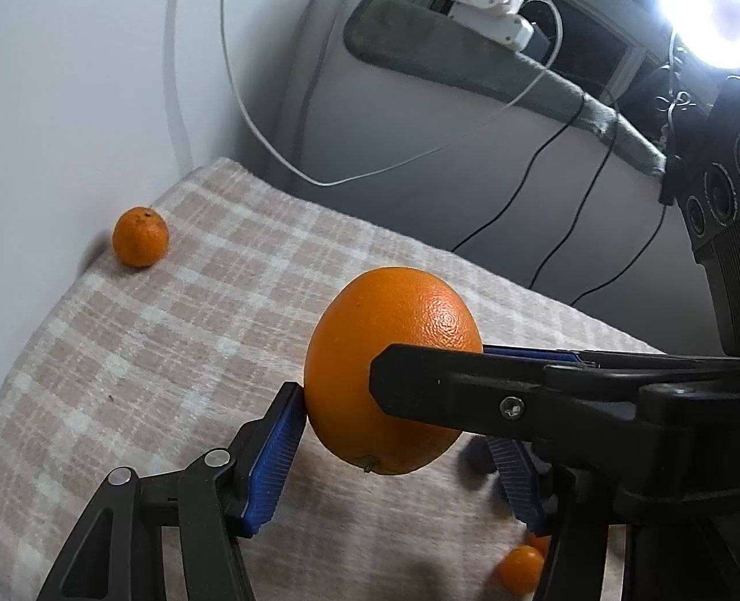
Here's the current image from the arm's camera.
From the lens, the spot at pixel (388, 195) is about 17.3 inches away.
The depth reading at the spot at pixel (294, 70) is 14.0 inches.
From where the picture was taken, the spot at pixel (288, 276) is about 9.2 inches away.
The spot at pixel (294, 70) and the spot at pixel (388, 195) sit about 8.0 inches from each other.
